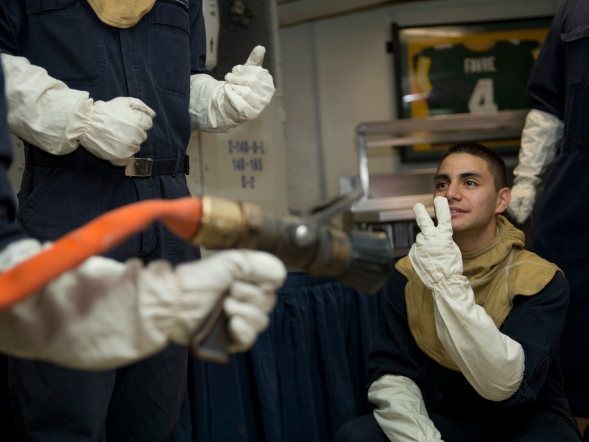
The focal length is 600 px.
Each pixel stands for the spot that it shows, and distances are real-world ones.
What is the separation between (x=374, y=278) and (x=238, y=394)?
1.02 meters

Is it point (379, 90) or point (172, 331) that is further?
point (379, 90)

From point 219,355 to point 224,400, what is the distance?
110cm

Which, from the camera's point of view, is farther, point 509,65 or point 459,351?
point 509,65

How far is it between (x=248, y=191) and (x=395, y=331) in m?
1.42

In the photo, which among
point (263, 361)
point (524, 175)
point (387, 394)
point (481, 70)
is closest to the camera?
point (387, 394)

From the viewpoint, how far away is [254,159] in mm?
2881

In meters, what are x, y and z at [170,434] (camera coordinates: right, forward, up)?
(-0.29, 1.40, -0.49)

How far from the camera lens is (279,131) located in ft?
9.87

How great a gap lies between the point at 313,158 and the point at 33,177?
2718mm

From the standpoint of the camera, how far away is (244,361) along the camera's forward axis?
1787 millimetres

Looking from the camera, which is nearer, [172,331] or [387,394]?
[172,331]

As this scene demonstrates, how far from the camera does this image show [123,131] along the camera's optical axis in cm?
115

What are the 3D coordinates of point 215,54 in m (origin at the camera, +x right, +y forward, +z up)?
(-0.32, 2.42, 0.66)

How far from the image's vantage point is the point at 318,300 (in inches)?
74.2

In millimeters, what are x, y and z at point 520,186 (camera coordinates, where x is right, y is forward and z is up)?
(781, 2077, 119)

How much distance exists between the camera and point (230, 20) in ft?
8.60

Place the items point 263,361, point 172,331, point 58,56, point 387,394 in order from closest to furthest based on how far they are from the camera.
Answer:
point 172,331
point 58,56
point 387,394
point 263,361

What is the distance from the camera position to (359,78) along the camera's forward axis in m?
3.80

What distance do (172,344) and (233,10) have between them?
5.72ft

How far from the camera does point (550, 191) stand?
1.94 metres

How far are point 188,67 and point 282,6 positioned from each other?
83.3 inches

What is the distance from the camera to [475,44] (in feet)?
12.0
